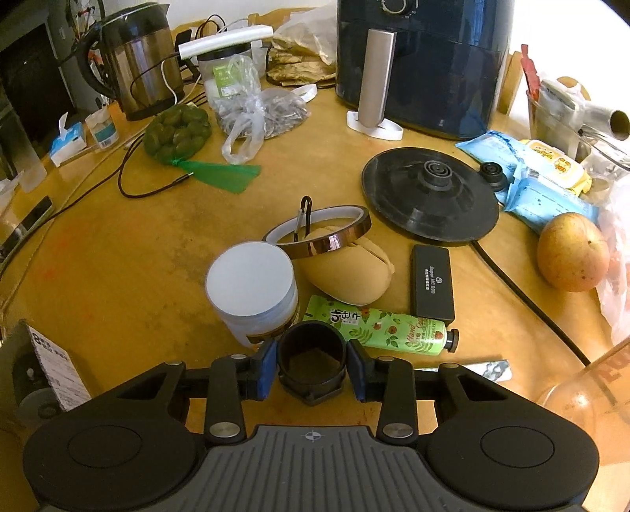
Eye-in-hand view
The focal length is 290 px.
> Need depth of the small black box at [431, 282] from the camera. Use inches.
8.6 inches
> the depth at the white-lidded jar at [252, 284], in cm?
16.5 centimetres
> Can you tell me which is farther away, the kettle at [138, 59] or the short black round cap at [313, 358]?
the kettle
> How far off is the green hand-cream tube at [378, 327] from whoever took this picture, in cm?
19.1 centimetres
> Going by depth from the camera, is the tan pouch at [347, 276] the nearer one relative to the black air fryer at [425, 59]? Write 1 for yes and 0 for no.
1
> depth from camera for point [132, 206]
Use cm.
30.0 centimetres
